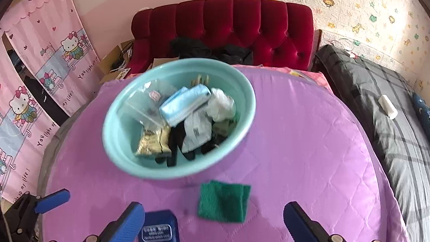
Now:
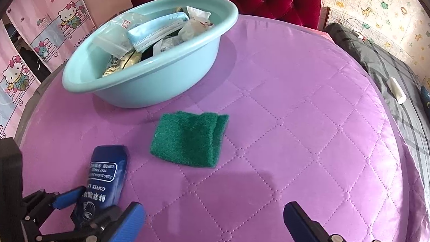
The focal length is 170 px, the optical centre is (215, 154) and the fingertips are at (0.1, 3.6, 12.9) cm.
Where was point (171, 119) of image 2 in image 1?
[210, 190]
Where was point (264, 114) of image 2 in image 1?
[274, 181]
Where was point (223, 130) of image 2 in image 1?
[248, 197]
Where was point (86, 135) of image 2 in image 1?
[129, 194]
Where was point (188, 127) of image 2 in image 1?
[223, 196]
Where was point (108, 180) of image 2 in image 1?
[168, 239]
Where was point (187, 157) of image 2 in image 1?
[225, 217]
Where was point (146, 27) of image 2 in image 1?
[176, 104]
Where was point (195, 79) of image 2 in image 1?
[224, 155]
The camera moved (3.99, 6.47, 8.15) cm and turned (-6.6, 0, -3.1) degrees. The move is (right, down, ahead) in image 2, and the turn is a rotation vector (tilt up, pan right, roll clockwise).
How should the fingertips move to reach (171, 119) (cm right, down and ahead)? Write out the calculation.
Same point in image 1: (210, 190)
Lens distortion: small
With the camera's turn undone = (210, 190) rotated by (6.6, 0, 3.1) degrees = (209, 170)
Disparity in y = 170 - 119 = 51 px
Pixels from centre = 170 - 154 = 16 px
Depth = (focal length * move down - pixels from centre * move ahead) / disparity = (170 * 6.47 - 16 * 8.15) / 51 = (1099.9 - 130.4) / 51 = 969.5 / 51 = 19.0 cm
Right of the camera: about -5.1 cm
Down from the camera: about -4.0 cm
Offset = (right, down, depth) - fingertips = (-5.1, -4.0, 19.0) - (0.1, 3.6, 12.9) = (-5.2, -7.6, 6.1) cm
Is that point where the fingertips would close? no
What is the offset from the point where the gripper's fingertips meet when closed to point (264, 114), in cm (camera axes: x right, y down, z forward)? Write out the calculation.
Same point in image 1: (274, 181)
Lens distortion: too large to triangulate
Estimated depth: about 19.4 cm
Right of the camera: about 5.9 cm
Down from the camera: about -4.8 cm
Offset = (right, down, depth) - fingertips = (5.9, -4.8, 19.4) - (0.1, 3.6, 12.9) = (5.8, -8.4, 6.5) cm
Is that point where the fingertips would close? no
